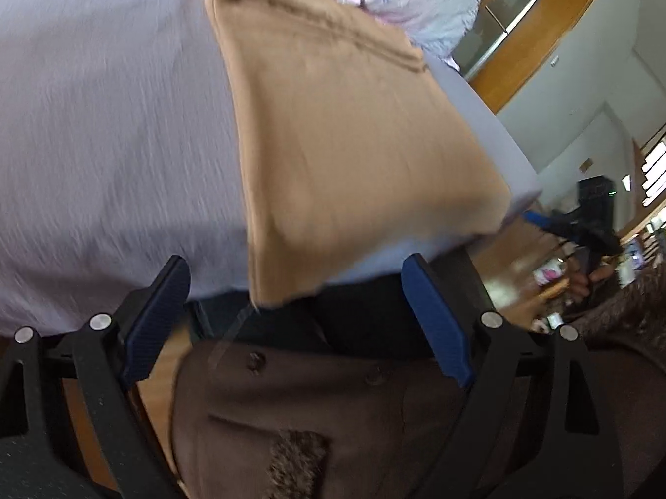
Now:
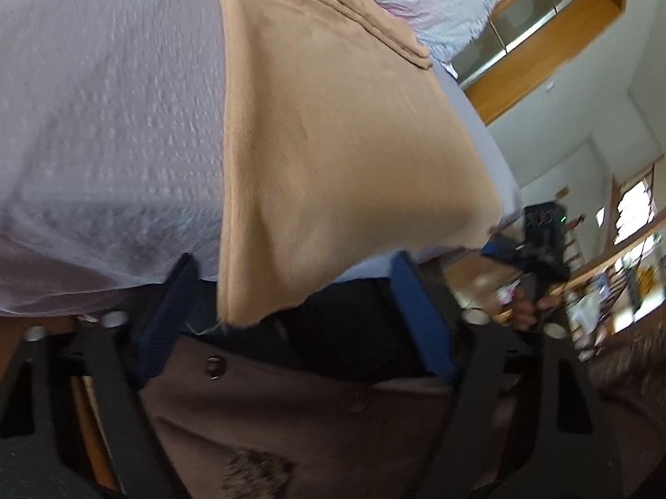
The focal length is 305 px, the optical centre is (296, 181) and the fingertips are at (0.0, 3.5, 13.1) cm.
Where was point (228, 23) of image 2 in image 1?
[231, 72]
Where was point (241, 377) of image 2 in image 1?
[278, 368]
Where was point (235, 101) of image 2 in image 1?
[246, 143]
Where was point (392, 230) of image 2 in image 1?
[399, 229]
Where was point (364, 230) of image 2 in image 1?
[371, 231]
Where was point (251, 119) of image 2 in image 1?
[260, 157]
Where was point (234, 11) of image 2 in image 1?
[235, 60]
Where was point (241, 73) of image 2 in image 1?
[247, 118]
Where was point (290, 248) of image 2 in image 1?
[300, 249]
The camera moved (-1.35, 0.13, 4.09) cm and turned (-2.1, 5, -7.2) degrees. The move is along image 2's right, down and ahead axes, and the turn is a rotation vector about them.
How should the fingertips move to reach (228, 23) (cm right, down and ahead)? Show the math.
Match in image 1: (231, 72)
Lens distortion: too large to triangulate
Estimated depth: about 15.2 cm
Right of the camera: about -3.8 cm
Down from the camera: about -8.9 cm
Offset = (right, down, depth) - fingertips = (-3.8, -8.9, 15.2) - (0.0, 3.5, 13.1) = (-3.8, -12.4, 2.1) cm
Between the fingers? no
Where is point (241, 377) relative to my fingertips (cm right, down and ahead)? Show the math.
Match in image 1: (278, 368)
Lens distortion: too large to triangulate
Estimated depth: about 20.7 cm
Right of the camera: about -4.4 cm
Down from the camera: about 15.9 cm
Offset = (right, down, depth) - fingertips = (-4.4, 15.9, 20.7) - (0.0, 3.5, 13.1) = (-4.4, 12.4, 7.6) cm
Between the fingers? no
